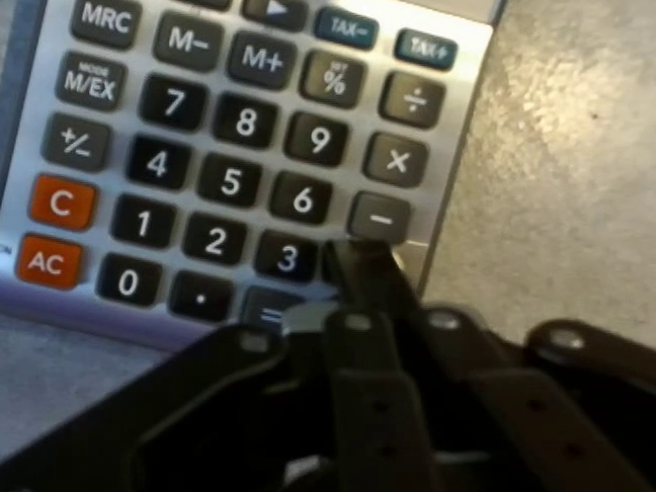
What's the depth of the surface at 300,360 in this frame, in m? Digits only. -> 0.126
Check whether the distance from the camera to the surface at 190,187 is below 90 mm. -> no
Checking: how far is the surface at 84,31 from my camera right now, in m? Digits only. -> 0.158
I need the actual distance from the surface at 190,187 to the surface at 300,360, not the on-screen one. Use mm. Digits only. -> 61
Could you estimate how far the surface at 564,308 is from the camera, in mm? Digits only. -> 206
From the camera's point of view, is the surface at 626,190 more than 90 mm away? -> yes
